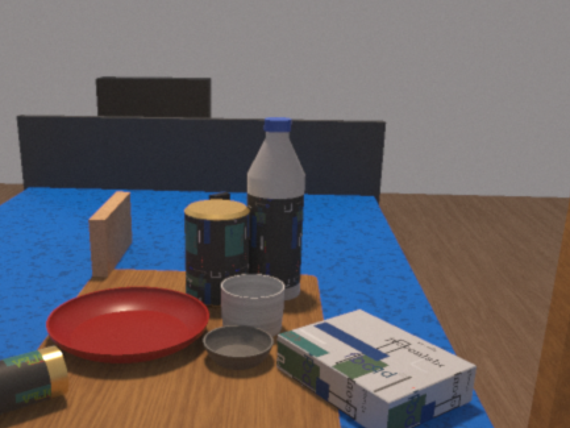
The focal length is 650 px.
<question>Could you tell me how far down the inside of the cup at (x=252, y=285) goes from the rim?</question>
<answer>0.04 metres.</answer>
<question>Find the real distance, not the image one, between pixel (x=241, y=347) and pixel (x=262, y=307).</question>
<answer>0.04 metres.</answer>
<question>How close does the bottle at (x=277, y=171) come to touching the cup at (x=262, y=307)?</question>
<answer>0.04 metres.</answer>
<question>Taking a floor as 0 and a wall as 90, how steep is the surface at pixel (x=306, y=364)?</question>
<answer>90 deg.</answer>
